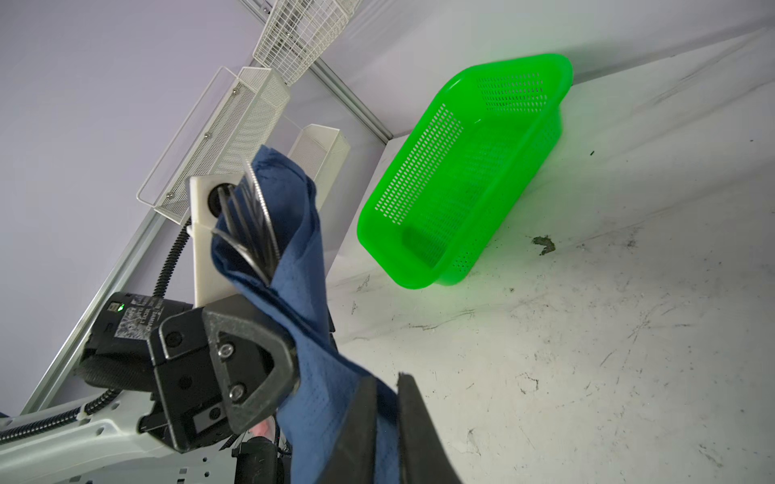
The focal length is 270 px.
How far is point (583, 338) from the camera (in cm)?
29.8
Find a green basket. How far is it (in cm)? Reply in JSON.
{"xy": [480, 143], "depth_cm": 54.0}
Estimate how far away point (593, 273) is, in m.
0.318
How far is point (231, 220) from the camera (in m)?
0.125
